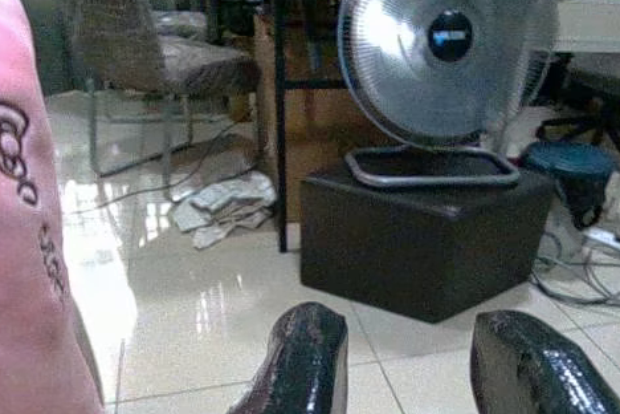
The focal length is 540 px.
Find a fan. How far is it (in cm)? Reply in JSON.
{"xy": [444, 51], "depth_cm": 105.3}
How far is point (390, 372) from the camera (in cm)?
110.4
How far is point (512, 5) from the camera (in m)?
1.039
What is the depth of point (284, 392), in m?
0.068
